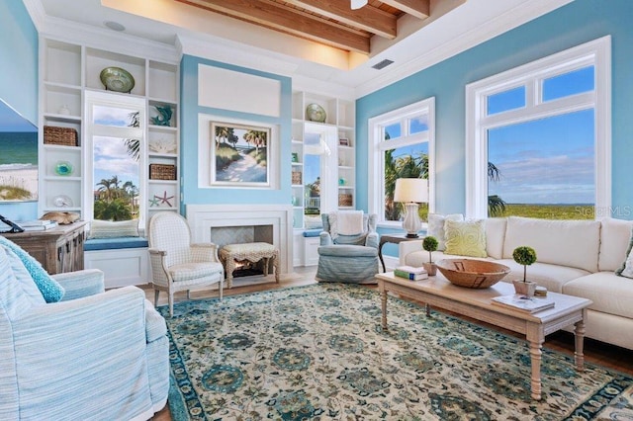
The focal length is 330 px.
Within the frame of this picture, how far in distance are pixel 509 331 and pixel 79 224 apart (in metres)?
3.83

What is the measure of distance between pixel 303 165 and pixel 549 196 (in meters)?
3.41

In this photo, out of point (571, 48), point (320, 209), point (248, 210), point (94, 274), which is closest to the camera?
point (94, 274)

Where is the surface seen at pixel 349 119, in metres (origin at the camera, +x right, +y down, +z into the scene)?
(0.62, -1.70, 6.11)

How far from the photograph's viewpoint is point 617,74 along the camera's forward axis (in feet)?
9.37

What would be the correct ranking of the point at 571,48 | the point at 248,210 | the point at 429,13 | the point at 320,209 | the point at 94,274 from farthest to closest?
the point at 320,209
the point at 248,210
the point at 429,13
the point at 571,48
the point at 94,274

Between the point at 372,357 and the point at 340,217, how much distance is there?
2.66m

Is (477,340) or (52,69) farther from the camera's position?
(52,69)

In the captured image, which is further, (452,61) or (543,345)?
(452,61)

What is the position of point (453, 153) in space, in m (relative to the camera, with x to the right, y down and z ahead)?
(1.79, -0.74, 4.29)

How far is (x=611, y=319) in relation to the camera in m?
2.16

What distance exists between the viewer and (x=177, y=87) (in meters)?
4.50

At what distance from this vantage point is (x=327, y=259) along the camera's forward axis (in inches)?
169

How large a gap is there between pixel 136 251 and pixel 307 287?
2172 mm

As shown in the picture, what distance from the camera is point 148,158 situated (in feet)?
14.3

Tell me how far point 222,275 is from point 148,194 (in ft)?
5.81

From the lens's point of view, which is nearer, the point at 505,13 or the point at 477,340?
the point at 477,340

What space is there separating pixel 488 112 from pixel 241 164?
3.26 metres

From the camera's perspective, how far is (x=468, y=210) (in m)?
4.08

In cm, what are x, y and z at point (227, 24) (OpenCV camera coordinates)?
(-110, -232, 408)

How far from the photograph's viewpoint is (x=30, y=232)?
220 centimetres

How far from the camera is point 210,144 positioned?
443 centimetres

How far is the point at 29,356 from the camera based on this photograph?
1.24 metres
